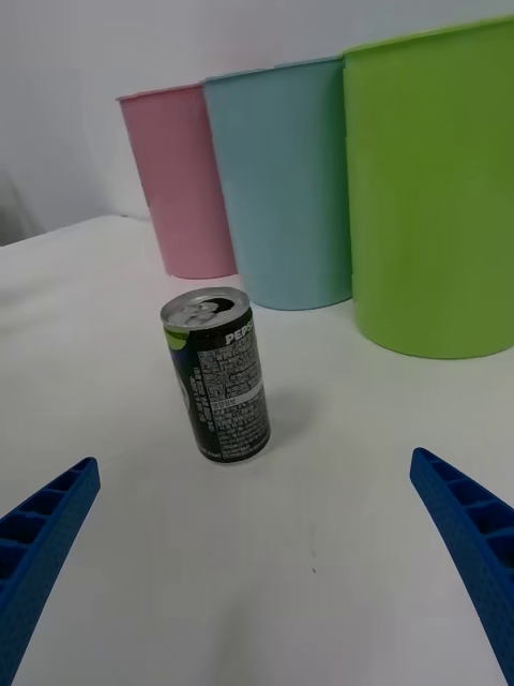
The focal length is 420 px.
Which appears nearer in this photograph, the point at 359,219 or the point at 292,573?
the point at 292,573

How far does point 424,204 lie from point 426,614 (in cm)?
24.1

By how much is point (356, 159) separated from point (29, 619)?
12.79 inches

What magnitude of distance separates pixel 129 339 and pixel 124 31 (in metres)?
0.56

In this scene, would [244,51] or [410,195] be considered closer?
[410,195]

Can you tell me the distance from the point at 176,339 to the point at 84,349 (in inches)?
9.69

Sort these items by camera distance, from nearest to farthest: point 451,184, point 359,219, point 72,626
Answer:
point 72,626
point 451,184
point 359,219

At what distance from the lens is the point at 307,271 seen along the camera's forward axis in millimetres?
422

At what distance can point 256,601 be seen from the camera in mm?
197

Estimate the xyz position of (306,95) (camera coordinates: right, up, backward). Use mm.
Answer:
(44, 203, -338)

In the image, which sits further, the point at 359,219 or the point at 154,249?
the point at 154,249

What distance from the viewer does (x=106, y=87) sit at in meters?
0.78

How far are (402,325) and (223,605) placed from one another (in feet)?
0.79

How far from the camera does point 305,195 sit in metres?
0.38

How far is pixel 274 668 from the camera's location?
17.4 cm

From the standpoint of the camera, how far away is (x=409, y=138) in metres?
0.27

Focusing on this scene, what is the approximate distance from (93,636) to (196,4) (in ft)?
2.25

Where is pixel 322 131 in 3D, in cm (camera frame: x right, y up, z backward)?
(6.0, 18.2, -35.5)

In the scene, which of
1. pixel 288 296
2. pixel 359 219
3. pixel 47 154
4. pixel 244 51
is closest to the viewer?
pixel 359 219

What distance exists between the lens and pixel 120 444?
0.30m

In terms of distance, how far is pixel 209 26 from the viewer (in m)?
0.55

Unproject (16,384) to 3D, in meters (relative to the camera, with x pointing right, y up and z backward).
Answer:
(-0.224, -0.036, -0.397)

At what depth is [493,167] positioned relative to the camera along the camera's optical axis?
10.30 inches
